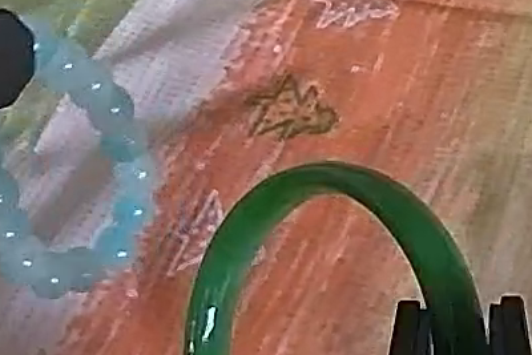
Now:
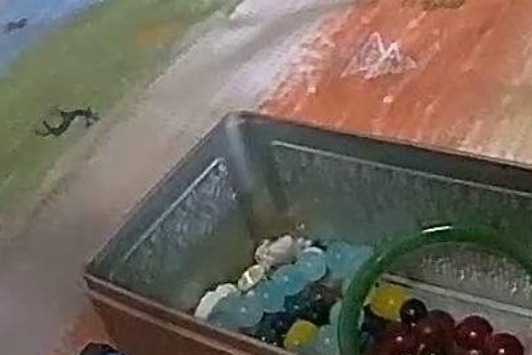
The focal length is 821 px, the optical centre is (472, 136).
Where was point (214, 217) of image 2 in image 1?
out of view
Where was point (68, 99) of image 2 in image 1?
out of view
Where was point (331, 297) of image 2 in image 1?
out of view
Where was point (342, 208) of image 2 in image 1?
out of view
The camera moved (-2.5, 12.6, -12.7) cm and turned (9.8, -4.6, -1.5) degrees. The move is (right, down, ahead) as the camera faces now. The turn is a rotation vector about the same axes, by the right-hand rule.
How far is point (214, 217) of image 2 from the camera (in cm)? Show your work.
Match in image 1: out of view, so can't triangulate
Estimated depth ≈ 28.5 cm
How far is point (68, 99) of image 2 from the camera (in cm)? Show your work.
Match in image 1: out of view, so can't triangulate
Estimated depth ≈ 41.1 cm
